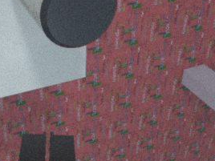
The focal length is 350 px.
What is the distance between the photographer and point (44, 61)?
42.4 cm

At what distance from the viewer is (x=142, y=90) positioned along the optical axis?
1608mm

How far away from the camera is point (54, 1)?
0.821 feet

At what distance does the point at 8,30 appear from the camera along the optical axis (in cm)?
37.7

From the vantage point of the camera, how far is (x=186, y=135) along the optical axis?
6.411ft

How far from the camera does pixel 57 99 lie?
1.400m

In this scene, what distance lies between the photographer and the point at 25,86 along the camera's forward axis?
0.431 m
